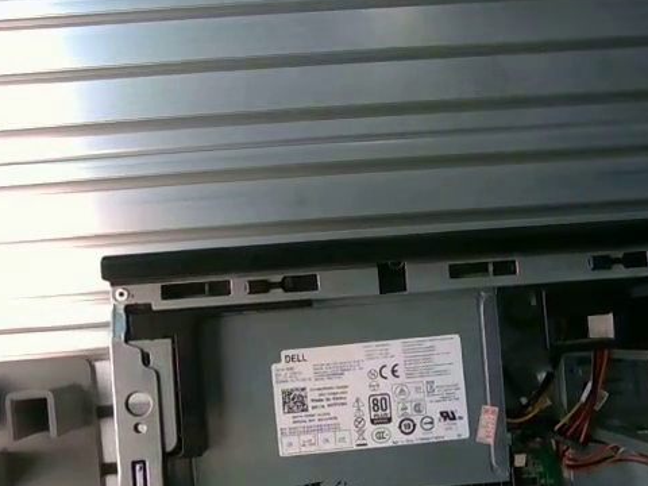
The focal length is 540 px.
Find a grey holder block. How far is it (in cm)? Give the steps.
Position in the image: (56, 411)
Opposite edges: (6, 417), (88, 408)
Size in pixels = √((88 − 6)² + (417 − 408)²) = 82 px
Physical size ≈ 5.2 cm
Distance = focal length × physical size ÷ size in pixels = 540 × 5.2 ÷ 82 = 34.2 cm
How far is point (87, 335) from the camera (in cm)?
37.2
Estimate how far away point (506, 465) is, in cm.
21.6
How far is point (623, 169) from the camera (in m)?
0.379
